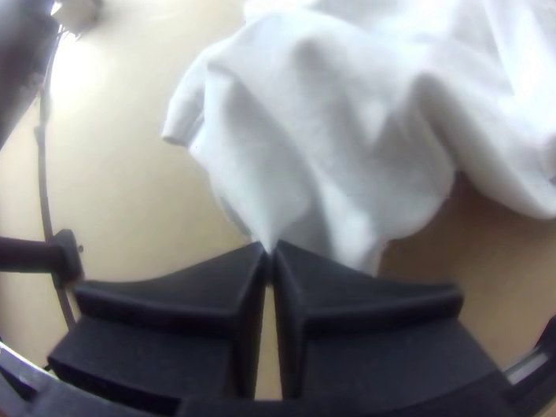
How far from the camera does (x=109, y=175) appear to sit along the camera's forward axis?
0.610ft

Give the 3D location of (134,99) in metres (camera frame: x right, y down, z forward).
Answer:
(-0.121, -0.089, 0.191)

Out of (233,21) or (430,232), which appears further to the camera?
(233,21)

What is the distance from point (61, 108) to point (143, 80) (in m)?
0.136

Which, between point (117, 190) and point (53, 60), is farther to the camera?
point (53, 60)

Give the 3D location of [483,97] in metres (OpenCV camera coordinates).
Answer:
(0.119, -0.058, 0.111)

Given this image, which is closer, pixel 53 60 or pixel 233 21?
pixel 233 21

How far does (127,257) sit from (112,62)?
19.6 centimetres

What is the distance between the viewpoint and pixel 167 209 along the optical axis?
0.170 metres

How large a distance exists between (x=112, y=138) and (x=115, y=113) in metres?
0.024

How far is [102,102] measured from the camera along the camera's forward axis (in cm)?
20.1

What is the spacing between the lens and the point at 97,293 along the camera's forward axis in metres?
0.037

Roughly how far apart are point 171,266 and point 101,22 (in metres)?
0.326

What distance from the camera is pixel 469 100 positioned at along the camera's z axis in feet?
0.366

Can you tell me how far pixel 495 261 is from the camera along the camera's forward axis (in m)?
0.123

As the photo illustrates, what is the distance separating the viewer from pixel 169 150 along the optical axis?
175 mm

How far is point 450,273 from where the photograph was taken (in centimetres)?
12.9
